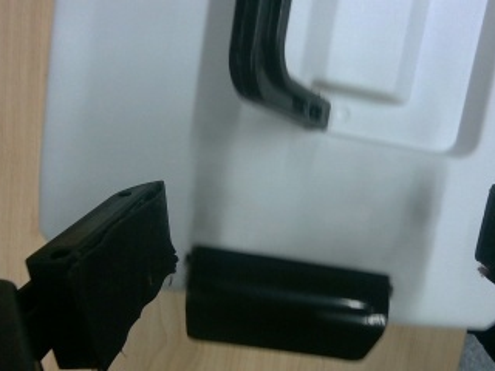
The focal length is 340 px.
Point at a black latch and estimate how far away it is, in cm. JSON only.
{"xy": [286, 314], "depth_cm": 11.8}
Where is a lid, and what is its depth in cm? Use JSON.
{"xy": [118, 116], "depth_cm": 12.4}
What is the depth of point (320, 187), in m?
0.13
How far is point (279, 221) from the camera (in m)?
0.13
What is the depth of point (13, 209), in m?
0.25
